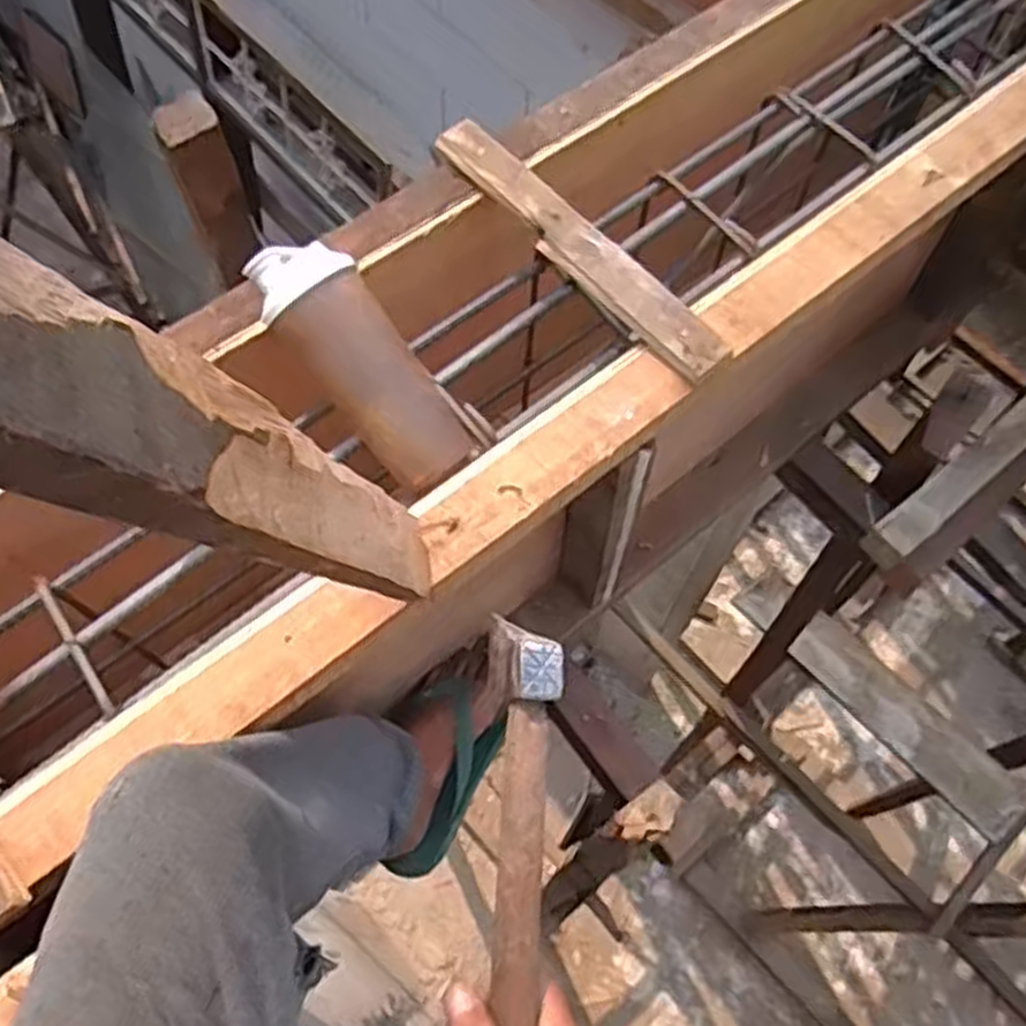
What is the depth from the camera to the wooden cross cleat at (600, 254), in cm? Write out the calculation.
Opposite edges: (449, 127), (713, 370)
True span across the line of sight ~ 30.2 cm
Span in the image = sqrt((713 - 449)**2 + (370 - 127)**2) = 359 px
Focal length ~ 920 px
Depth = focal length * true span / span in the image = 920 * 30.2 / 359 = 77.4 cm
